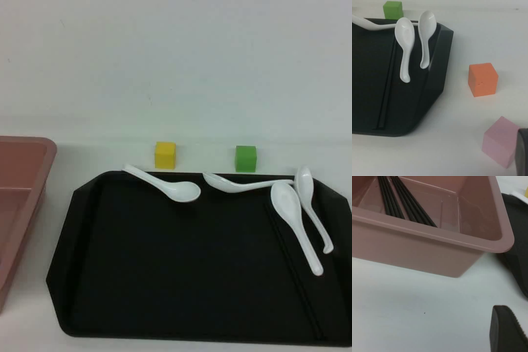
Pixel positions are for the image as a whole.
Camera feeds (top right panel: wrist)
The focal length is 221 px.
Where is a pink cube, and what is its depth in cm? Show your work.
Pixel: (500, 141)
Endpoints: (491, 158), (513, 123)
Apparent size = sqrt((513 - 491)^2 + (158 - 123)^2) = 41 px
Physical size ≈ 4.8 cm
Distance = focal length * physical size / apparent size = 221 * 4.8 / 41 = 25.9 cm
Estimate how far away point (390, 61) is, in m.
0.391
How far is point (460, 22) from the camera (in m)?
0.537
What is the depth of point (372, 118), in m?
0.298
